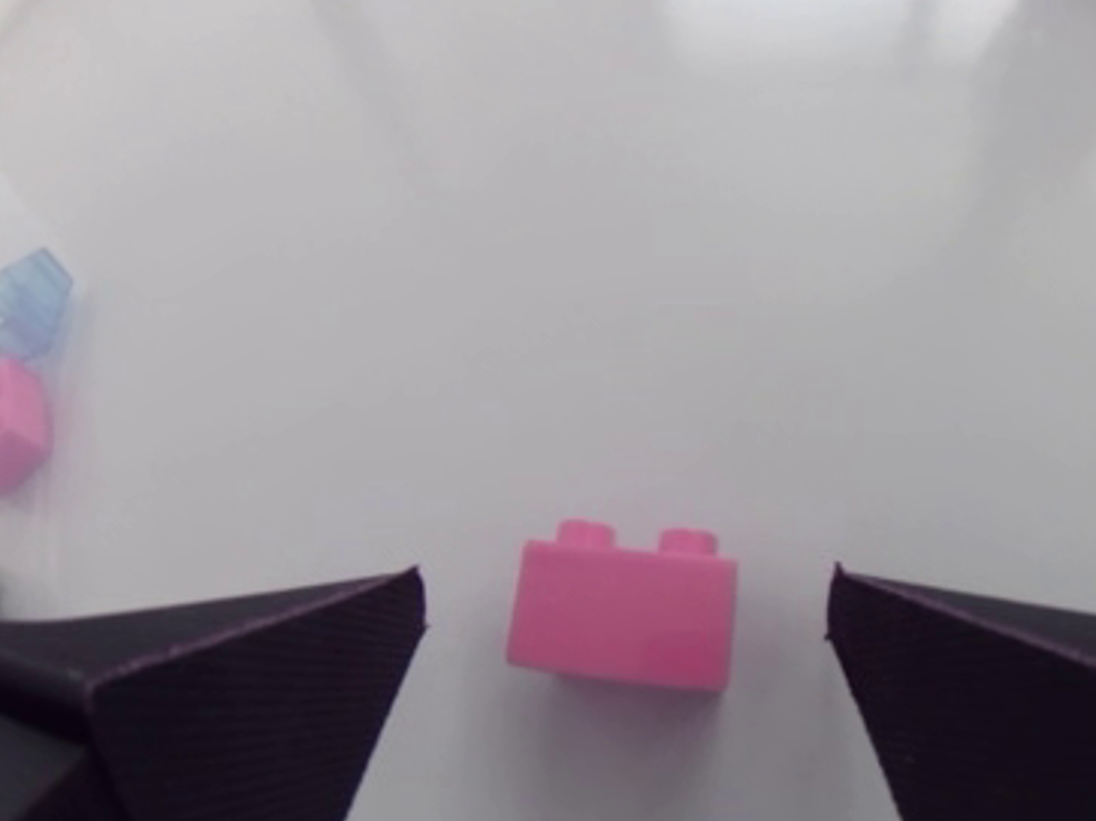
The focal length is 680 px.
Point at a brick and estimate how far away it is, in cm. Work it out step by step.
Position in the image: (626, 623)
Opposite edges: (515, 593), (731, 614)
Span in the image = sqrt((731 - 515)^2 + (614 - 593)^2) = 217 px
Physical span: about 3.1 cm
Depth = focal length * physical span / span in the image = 680 * 3.1 / 217 = 9.7 cm
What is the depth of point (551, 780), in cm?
11.2
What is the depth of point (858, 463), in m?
0.129
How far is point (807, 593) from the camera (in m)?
0.121
